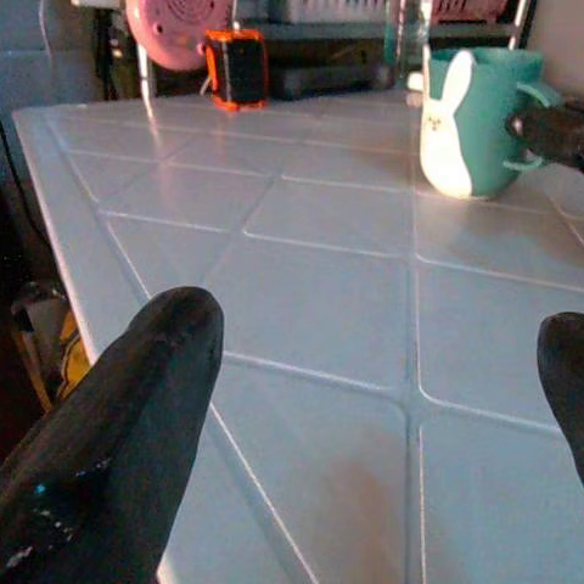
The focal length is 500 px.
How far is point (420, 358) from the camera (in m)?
0.204
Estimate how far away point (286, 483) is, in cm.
15.1
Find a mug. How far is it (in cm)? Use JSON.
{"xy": [476, 116], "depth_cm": 31.7}
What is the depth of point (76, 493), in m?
0.054
